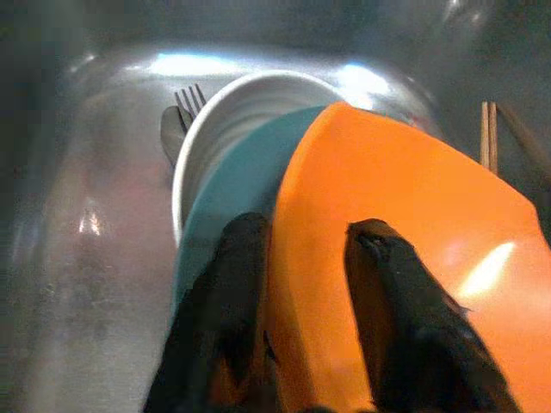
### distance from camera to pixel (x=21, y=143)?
19.4 cm.

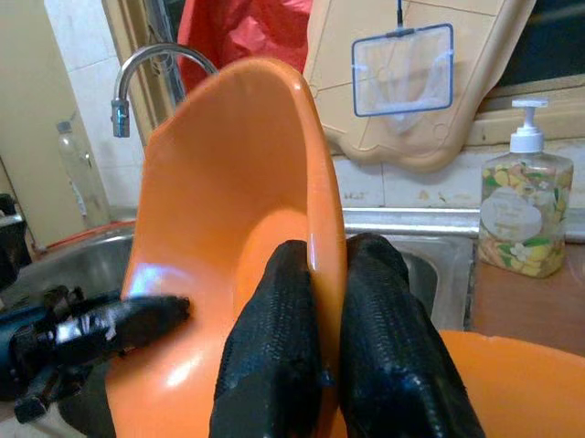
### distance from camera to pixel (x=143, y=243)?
24.1 cm.

